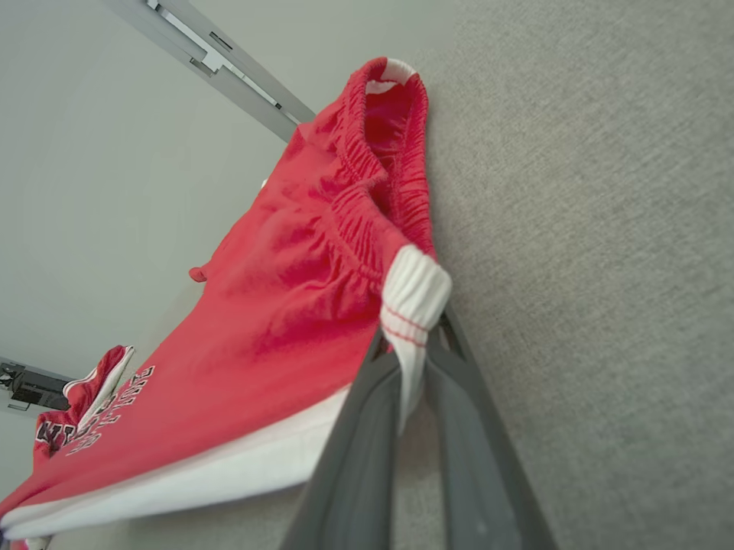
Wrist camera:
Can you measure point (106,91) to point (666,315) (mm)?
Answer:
It's about 803 millimeters.
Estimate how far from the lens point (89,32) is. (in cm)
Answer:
Around 58.1 centimeters.
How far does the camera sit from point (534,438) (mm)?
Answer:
Point (534,438) sits about 101 millimeters away.
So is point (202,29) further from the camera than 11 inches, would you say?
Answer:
yes
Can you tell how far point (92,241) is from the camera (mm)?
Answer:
I'd say 831 millimeters.
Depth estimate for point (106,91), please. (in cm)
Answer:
Depth: 63.8 centimeters.
